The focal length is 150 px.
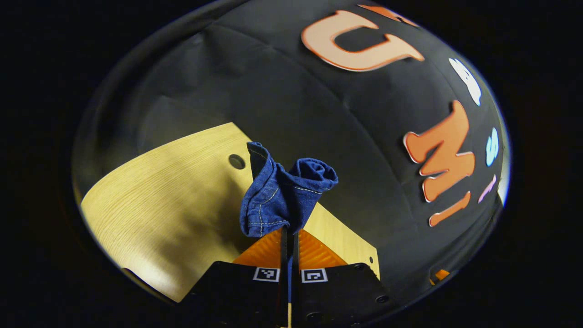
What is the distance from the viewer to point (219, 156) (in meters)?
0.37

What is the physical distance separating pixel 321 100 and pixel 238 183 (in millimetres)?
338

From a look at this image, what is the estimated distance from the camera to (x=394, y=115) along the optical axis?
0.31 meters

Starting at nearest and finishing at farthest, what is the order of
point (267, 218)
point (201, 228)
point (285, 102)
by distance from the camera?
1. point (267, 218)
2. point (201, 228)
3. point (285, 102)

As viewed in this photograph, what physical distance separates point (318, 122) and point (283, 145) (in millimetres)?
149

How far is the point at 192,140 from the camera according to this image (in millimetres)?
332

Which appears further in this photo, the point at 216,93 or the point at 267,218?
the point at 216,93

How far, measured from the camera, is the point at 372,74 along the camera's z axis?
0.867ft

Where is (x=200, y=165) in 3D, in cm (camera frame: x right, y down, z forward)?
(-21.4, -0.8, 29.8)

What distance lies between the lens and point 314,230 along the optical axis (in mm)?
449

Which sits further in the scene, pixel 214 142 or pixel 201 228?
pixel 214 142

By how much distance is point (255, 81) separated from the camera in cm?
36.2

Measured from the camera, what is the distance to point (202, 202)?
24.4cm

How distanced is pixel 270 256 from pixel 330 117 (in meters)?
0.40

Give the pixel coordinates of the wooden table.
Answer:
(164,200)

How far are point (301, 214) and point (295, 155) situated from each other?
14.43 inches

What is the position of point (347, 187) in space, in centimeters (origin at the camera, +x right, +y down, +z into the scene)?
(21.3, 8.0, 51.1)

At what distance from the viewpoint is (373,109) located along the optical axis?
32.6 cm
